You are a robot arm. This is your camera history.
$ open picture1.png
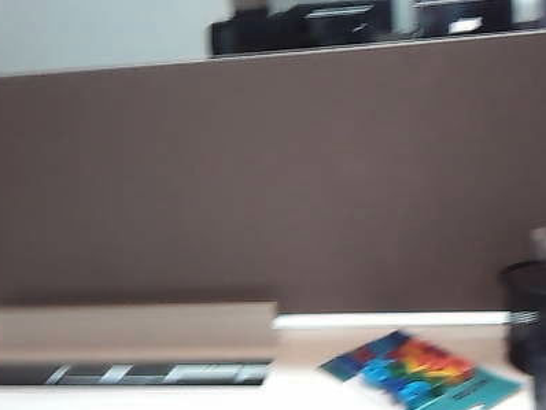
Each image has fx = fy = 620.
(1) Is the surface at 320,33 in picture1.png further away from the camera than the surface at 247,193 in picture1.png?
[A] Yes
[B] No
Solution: A
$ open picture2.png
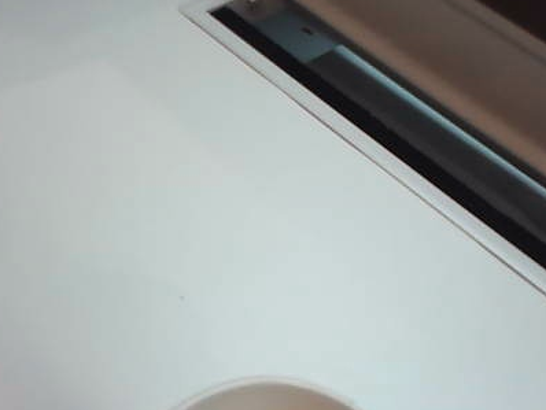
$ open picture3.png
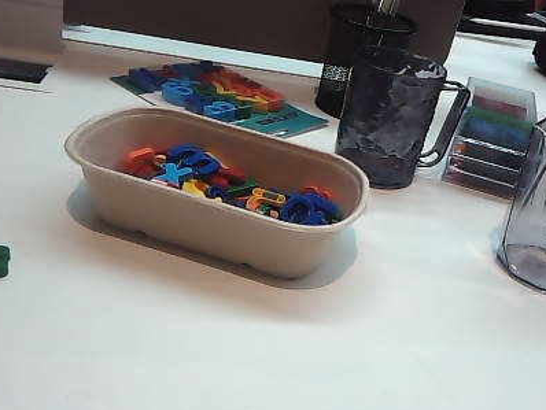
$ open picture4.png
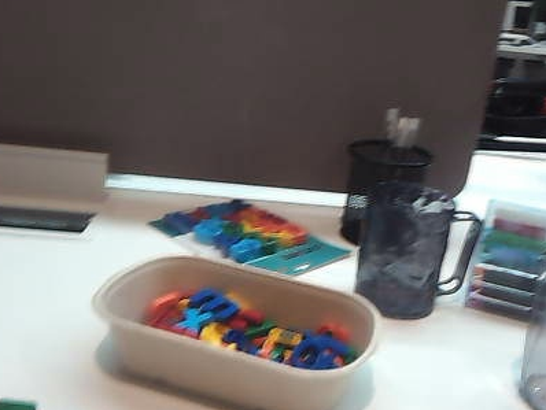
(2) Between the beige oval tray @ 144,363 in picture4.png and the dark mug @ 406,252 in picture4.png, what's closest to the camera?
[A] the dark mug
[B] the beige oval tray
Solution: B
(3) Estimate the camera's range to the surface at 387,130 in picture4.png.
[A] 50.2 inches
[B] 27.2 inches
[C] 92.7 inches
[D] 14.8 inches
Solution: B
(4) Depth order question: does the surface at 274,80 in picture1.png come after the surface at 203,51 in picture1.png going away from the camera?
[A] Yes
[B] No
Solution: B
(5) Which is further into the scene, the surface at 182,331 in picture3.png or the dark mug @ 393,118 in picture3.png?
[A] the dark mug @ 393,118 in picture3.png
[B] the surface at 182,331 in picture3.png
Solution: A
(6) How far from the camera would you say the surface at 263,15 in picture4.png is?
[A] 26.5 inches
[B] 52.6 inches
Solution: A
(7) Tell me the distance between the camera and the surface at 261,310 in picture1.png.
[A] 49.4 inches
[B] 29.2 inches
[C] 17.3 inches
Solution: B
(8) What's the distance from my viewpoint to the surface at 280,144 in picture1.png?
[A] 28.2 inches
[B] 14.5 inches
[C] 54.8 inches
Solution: A
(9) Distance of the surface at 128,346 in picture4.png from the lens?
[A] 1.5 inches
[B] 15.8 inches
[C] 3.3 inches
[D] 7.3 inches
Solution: B
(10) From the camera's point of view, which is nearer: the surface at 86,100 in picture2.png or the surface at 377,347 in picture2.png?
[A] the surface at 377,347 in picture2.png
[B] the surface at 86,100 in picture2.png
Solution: A
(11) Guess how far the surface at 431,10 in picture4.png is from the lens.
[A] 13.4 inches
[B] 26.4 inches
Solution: B
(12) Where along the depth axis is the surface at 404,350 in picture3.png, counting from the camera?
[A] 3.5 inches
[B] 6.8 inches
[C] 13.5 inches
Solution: C
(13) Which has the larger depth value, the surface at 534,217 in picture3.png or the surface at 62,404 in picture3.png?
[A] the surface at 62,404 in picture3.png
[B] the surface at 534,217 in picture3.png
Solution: B
